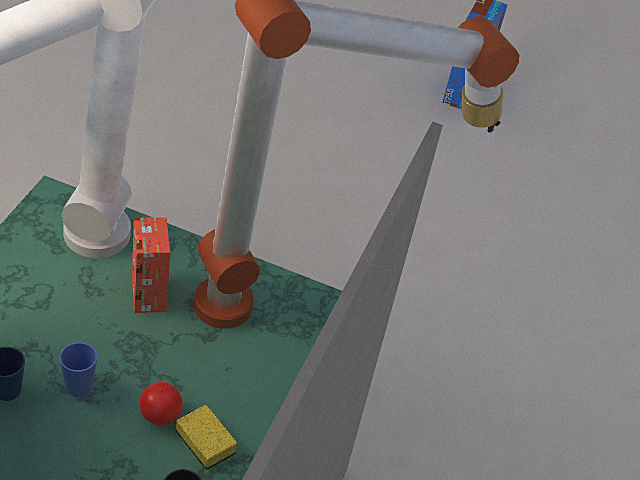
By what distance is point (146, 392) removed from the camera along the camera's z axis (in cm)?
210.7

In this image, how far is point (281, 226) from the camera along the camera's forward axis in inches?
135.15

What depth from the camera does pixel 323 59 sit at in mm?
4039

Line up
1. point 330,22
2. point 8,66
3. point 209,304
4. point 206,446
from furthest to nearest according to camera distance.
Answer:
1. point 8,66
2. point 209,304
3. point 206,446
4. point 330,22

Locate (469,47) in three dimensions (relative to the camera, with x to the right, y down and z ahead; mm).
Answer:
(269, -346, 2070)

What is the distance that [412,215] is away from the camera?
7.028 ft

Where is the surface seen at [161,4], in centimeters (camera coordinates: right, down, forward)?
(-56.9, -84.5, 413.5)

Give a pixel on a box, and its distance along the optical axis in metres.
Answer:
[150,264], 2.220 metres

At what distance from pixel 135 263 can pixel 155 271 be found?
43mm

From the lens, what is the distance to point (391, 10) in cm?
431.1

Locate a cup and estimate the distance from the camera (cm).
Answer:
[78,367], 216.9 cm

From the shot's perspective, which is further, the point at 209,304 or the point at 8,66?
the point at 8,66

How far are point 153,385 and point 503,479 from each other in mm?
1157

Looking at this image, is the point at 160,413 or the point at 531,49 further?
the point at 531,49

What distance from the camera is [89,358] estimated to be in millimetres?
2148

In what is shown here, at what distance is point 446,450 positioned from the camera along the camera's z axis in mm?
2949

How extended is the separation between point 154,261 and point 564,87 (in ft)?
7.622

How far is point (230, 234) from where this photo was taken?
216.3 centimetres

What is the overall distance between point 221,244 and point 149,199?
1292 millimetres
